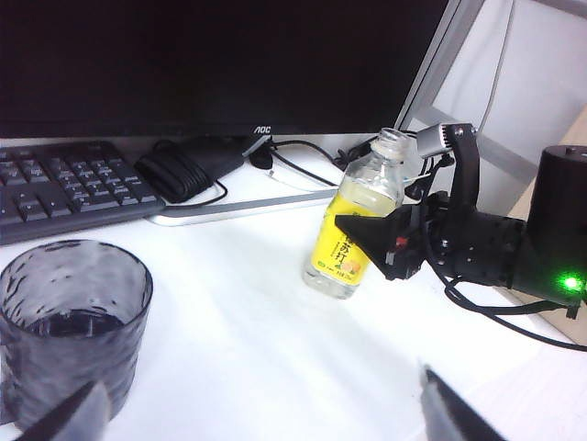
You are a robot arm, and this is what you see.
How far ahead, along the approach direction, is the keyboard @ (63,183) from the gripper fingers? Roughly is fine. 0.30 meters
How far in front of the tool tip does the cup @ (73,317) sit along the approach axis, ignoring sideways offset? Roughly is fine. 0.12 meters
Which way, and how far, should the hand shift sideways to be centered on the cup @ (73,317)? Roughly is fine. left 0.13 meters
how much to nudge the hand left or right for the keyboard @ (63,183)
Roughly is fine. left 0.22 meters
